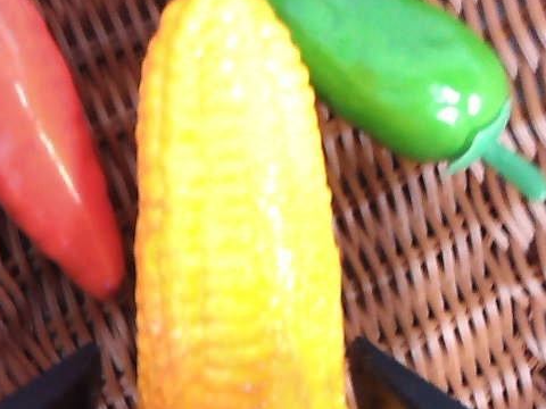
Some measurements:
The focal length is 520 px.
If this photo were rotated 180 degrees, would the green pepper at (388, 60) end up to the right or left of the yellow-orange corn at (242, 299)?
left

To swap the places of the green pepper at (388, 60) and the red-orange carrot at (1, 116), which way in the image must the green pepper at (388, 60) move, left or right?
left

After rotating the image 180 degrees, does the red-orange carrot at (1, 116) appear to the left of the yellow-orange corn at (242, 299)?
no

